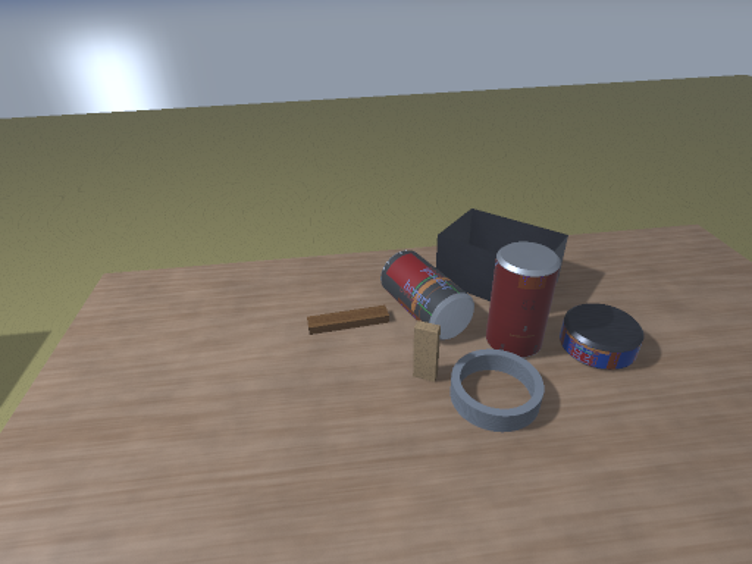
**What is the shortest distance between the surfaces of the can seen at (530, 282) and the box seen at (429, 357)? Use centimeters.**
7.7

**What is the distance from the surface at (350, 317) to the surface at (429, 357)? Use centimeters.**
13.6

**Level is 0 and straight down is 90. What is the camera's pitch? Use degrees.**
35

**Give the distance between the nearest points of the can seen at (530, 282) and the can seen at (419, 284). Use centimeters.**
1.8

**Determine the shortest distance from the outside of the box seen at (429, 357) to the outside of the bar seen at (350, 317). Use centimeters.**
8.9

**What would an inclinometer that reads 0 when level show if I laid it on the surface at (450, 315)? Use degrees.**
90

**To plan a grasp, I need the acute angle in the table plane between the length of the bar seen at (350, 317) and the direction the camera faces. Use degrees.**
79

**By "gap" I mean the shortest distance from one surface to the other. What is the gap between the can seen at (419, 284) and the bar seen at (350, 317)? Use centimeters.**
1.4

